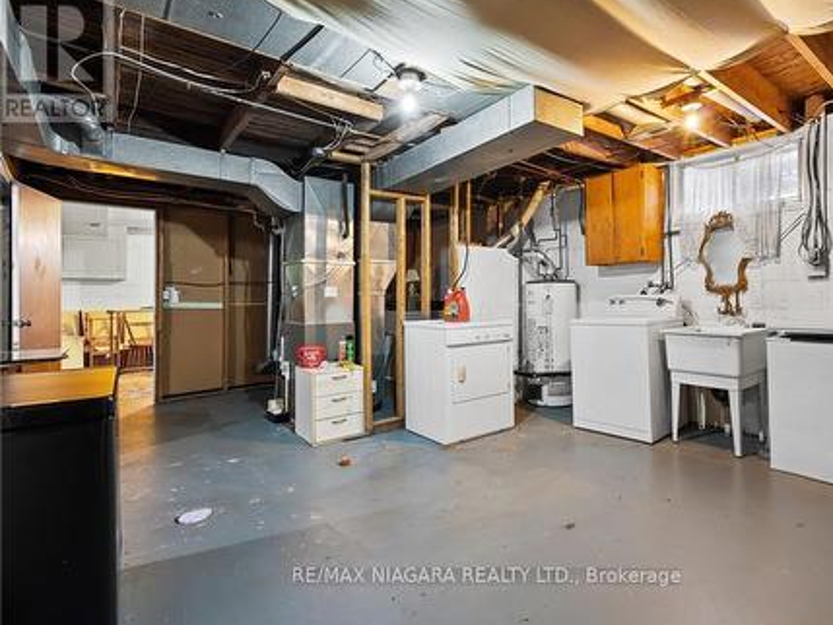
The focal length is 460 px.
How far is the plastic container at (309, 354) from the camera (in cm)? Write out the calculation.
Opposite edges: (296, 356), (326, 356)
True size ≈ 25.0 cm
Apparent size = 326 - 296 = 30 px
Depth = focal length * true size / apparent size = 460 * 25.0 / 30 = 383.3 cm
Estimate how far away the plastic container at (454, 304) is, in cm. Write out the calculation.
Opposite edges: (457, 287), (457, 322)
True size ≈ 29.8 cm
Apparent size = 322 - 287 = 35 px
Depth = focal length * true size / apparent size = 460 * 29.8 / 35 = 391.7 cm
